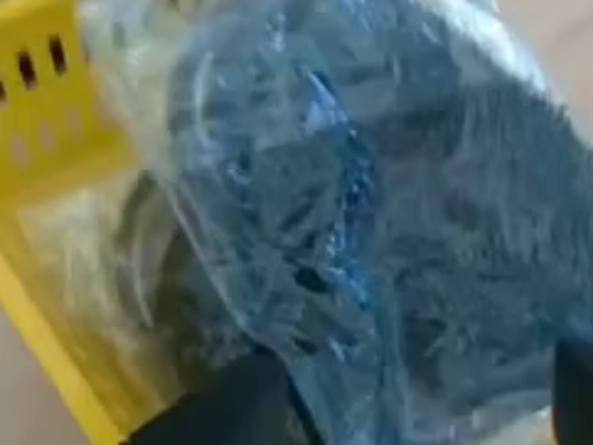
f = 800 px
(1) Give the depth of the bagged dark disc at (394,232) relative to the camera. (Unit: mm) Roughly is fine.
Solution: 158
(2) How far away from the viewer does the spot at pixel (542,143) sit, in mm? Roughly is fine.
Solution: 164
(3) Is the spot at pixel (239,244) more than 100 millimeters from where the picture was taken? Answer yes or no.
Solution: Yes.
